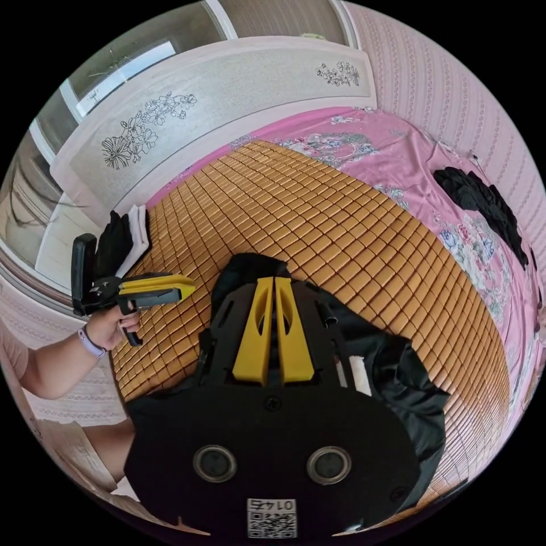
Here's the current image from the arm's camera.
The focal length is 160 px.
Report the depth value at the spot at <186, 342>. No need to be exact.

27 cm

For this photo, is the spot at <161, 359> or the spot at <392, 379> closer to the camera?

the spot at <392, 379>

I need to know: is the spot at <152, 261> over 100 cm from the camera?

nope

